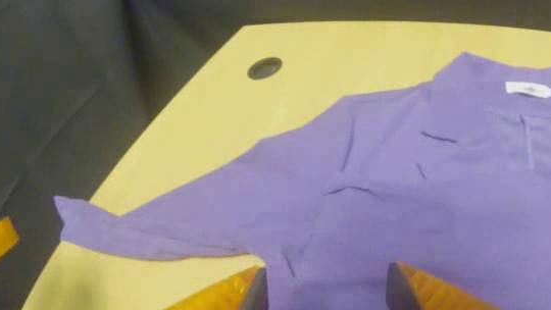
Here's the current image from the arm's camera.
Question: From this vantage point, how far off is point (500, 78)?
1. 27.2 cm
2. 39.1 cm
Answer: 1

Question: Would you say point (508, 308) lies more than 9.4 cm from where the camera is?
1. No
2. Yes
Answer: 2

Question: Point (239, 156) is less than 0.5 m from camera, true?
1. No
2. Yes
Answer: 2

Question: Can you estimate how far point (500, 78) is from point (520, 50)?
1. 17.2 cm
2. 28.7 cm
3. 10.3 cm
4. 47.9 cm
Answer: 3

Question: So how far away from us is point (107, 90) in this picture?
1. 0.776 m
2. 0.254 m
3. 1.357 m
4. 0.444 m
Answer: 1

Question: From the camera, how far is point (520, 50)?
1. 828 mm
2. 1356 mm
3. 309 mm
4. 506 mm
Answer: 3

